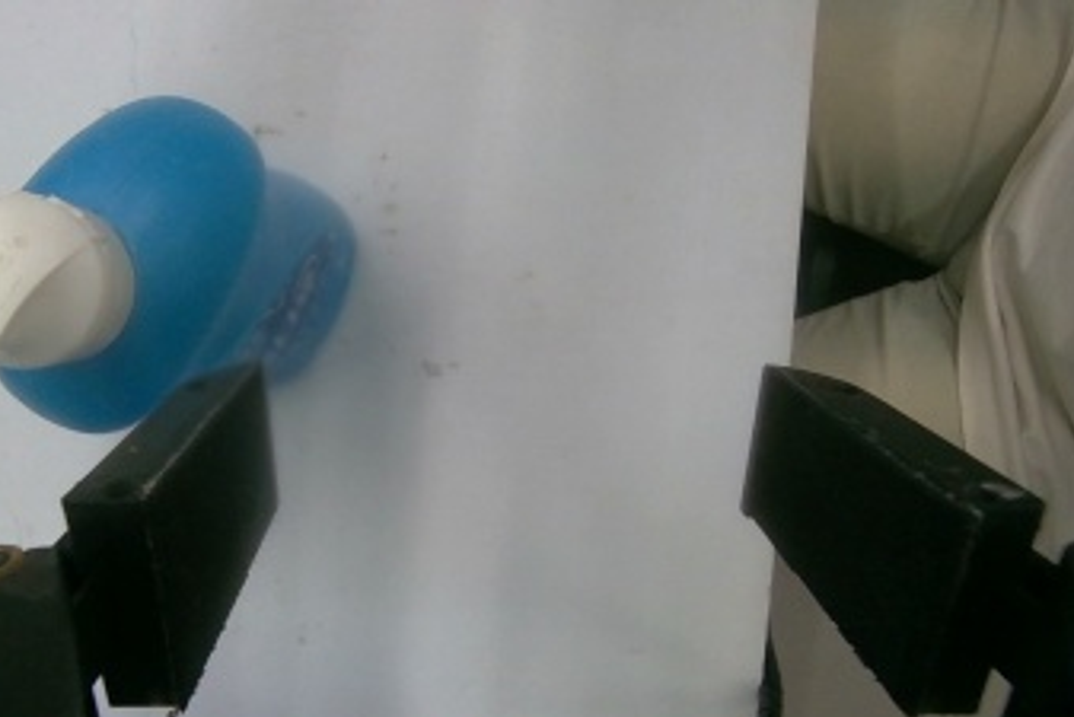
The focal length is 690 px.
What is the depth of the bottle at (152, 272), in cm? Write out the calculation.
Physical size ≈ 7.9 cm
Edges: (38, 416), (254, 144)
Size in pixels = √((254 - 38)² + (416 - 144)²) = 347 px
Distance = focal length × physical size / size in pixels = 690 × 7.9 / 347 = 15.7 cm
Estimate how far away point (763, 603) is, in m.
0.32
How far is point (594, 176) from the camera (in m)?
0.30
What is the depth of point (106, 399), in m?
0.15
